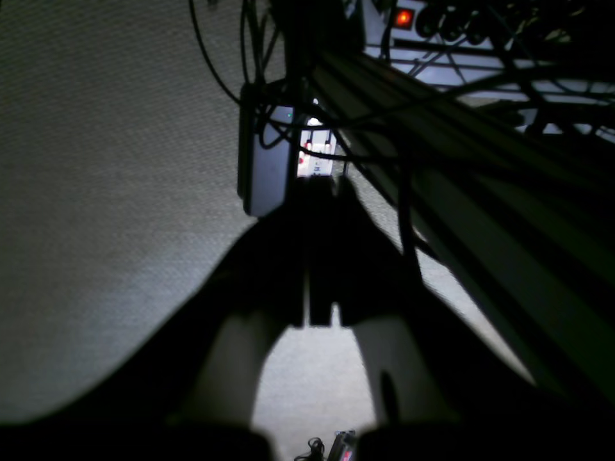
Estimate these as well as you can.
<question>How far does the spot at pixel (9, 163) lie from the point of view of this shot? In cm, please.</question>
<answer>57.8 cm.</answer>
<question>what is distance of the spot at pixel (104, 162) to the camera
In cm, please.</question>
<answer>59.6 cm.</answer>
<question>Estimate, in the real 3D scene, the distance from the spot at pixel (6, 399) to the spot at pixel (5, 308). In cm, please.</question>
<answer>31.4 cm.</answer>
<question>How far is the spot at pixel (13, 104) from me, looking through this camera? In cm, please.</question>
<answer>53.3 cm.</answer>
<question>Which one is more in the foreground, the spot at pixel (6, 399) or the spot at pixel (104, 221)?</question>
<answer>The spot at pixel (104, 221).</answer>
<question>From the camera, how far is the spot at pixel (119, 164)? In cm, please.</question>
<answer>60.0 cm.</answer>
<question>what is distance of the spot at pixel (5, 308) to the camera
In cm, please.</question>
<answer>72.4 cm.</answer>
